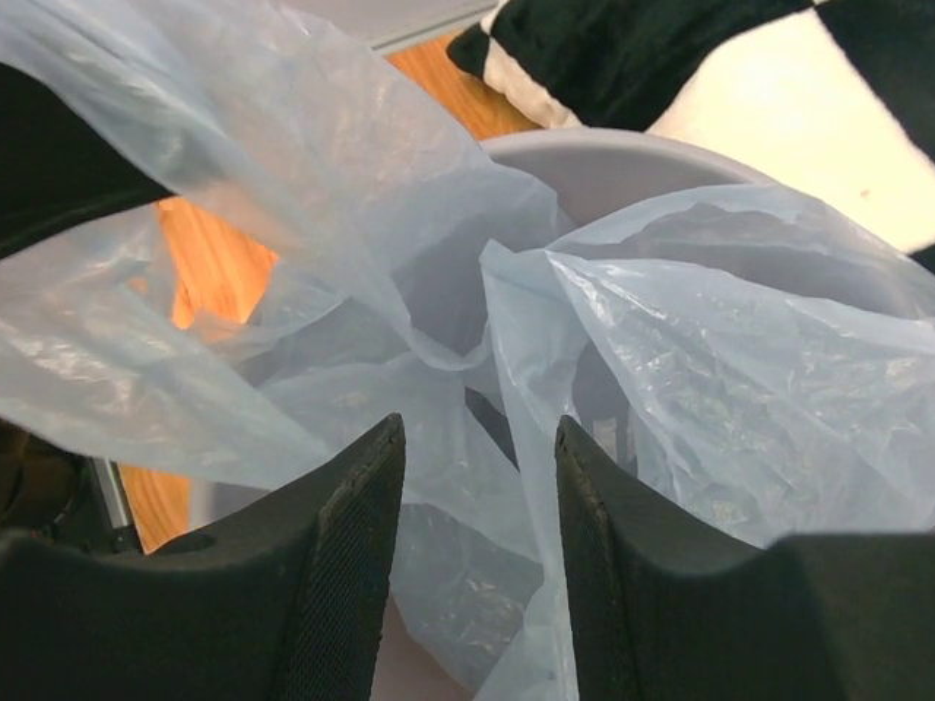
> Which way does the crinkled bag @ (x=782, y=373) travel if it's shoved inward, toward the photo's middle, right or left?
left
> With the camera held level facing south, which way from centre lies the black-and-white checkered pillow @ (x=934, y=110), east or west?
west
